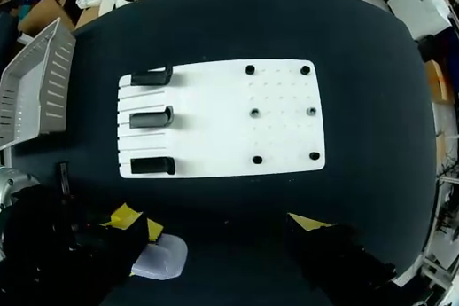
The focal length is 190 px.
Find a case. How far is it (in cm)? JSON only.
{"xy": [161, 257], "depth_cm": 10.4}
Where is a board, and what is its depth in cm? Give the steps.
Position in the image: (213, 94)
Opposite edges: (215, 61), (223, 177)
Span in pixels = √((223 - 215)² + (177 - 61)²) = 116 px
Actual span ≈ 15.9 cm
Depth = focal length · actual span / span in pixels = 190 · 15.9 / 116 = 26.0 cm
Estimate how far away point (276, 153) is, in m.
0.237
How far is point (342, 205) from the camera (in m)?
0.235
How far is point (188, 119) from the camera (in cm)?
24.6
